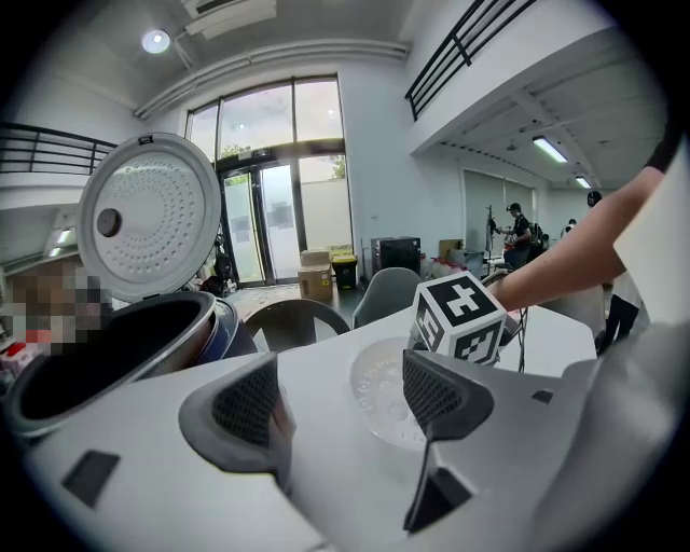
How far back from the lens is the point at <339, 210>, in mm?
Maybe 3231 mm.
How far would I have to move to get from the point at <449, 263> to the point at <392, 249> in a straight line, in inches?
About 45.0 in apart.
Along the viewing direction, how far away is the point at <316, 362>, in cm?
38.1 cm.
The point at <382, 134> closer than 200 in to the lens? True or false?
True.
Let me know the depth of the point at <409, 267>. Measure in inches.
92.4 in from the camera.
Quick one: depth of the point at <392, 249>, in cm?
Somewhere near 228.3 cm.
